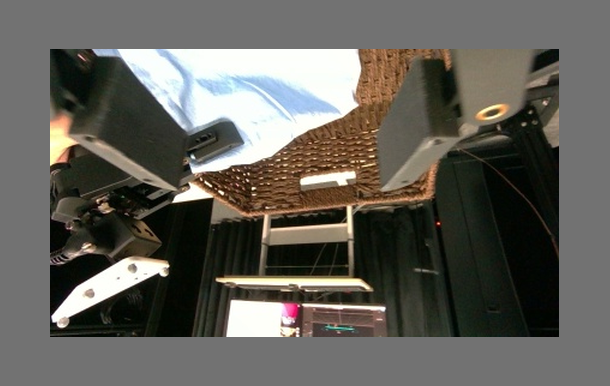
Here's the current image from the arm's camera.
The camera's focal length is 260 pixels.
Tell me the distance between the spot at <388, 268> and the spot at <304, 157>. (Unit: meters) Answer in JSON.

{"value_m": 2.01}

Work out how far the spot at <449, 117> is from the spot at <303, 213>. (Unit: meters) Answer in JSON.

{"value_m": 2.60}

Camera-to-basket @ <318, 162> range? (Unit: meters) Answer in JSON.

{"value_m": 0.38}

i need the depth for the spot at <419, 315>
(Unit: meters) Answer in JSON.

{"value_m": 1.92}

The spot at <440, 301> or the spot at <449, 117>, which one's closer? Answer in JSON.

{"value": "spot at <449, 117>"}

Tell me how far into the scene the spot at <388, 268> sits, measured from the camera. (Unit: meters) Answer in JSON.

{"value_m": 2.16}

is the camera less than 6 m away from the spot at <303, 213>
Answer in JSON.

{"value": true}

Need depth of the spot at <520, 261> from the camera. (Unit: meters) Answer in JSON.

{"value_m": 1.19}

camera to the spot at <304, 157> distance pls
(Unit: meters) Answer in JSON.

{"value_m": 0.40}

